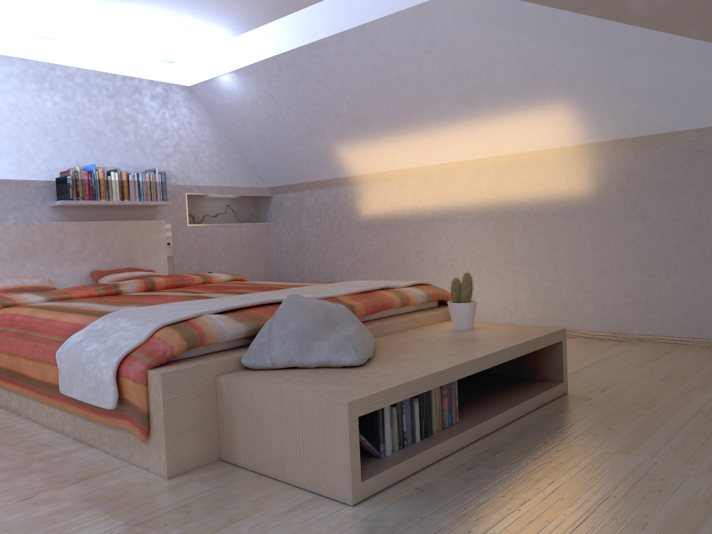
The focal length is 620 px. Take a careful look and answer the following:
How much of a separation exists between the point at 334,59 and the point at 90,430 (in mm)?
3156

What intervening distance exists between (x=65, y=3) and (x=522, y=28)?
9.59 feet

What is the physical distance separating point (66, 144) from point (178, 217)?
1.10 metres

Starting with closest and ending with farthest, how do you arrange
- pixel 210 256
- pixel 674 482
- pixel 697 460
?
pixel 674 482, pixel 697 460, pixel 210 256

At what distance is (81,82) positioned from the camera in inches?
192

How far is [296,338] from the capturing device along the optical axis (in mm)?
2281

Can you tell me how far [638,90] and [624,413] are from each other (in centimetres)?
204

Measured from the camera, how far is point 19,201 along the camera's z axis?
179 inches

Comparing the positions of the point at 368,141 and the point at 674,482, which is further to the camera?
the point at 368,141

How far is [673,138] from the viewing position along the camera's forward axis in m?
3.74

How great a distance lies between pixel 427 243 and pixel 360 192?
2.81ft

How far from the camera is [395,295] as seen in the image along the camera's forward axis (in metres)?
3.15

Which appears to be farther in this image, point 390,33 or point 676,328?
point 390,33

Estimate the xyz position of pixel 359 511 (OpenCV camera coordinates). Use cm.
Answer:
(1, 69, 175)

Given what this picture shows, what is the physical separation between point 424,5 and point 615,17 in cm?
114

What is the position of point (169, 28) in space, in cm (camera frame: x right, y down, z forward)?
(-138, -177, 457)

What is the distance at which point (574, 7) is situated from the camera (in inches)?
135

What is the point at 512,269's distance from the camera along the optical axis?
4567 millimetres

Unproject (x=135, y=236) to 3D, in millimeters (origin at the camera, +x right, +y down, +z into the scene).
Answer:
(-1824, -250, 5096)

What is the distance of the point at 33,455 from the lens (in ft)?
7.74

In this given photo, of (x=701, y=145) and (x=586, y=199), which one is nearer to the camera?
(x=701, y=145)

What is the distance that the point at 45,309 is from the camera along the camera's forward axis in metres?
3.03

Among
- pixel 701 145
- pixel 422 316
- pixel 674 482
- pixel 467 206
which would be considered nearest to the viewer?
pixel 674 482
